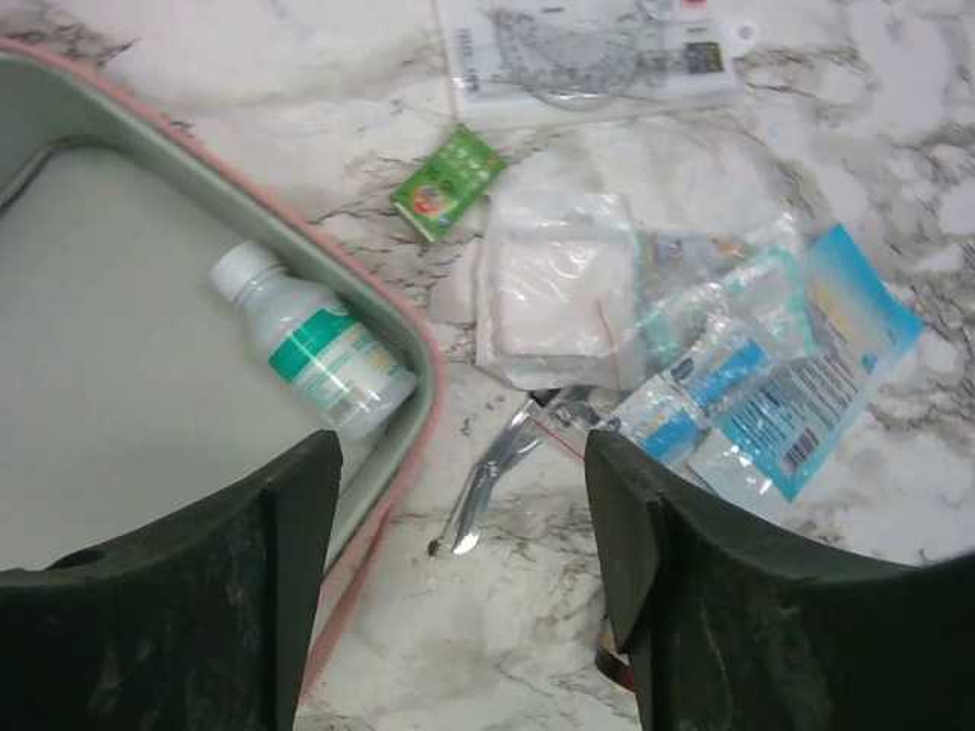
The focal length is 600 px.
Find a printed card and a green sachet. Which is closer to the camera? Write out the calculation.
Printed card: pixel (587, 61), depth ~ 34.3 cm
Green sachet: pixel (448, 180), depth ~ 30.5 cm
Compare the depths: 30.5 < 34.3
Answer: green sachet
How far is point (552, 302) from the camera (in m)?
0.317
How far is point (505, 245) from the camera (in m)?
0.324
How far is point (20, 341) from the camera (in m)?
0.274
